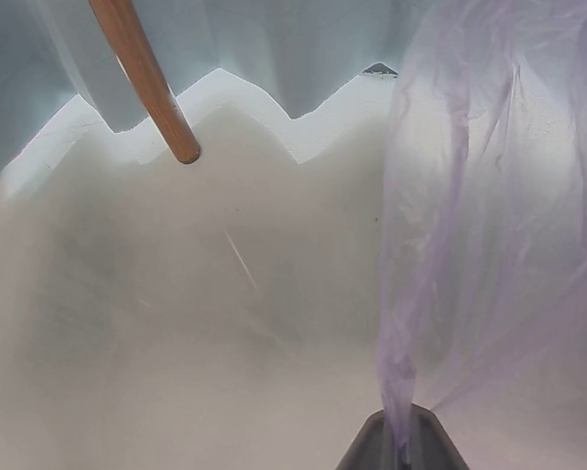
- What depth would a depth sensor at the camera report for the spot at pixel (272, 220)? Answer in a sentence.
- Along the camera's viewing axis, the spot at pixel (272, 220) is 31.4 cm out.
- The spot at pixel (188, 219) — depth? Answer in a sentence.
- Seen from the camera, the spot at pixel (188, 219) lies at a depth of 32.9 cm.
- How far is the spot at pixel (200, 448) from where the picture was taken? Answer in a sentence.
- In camera coordinates, the spot at pixel (200, 448) has a depth of 22.3 cm.
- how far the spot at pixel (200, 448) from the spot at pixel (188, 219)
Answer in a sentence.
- The spot at pixel (200, 448) and the spot at pixel (188, 219) are 21.2 cm apart.
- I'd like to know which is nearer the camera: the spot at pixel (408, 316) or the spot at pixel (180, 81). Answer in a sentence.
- Between the spot at pixel (408, 316) and the spot at pixel (180, 81), the one closer to the camera is the spot at pixel (408, 316).
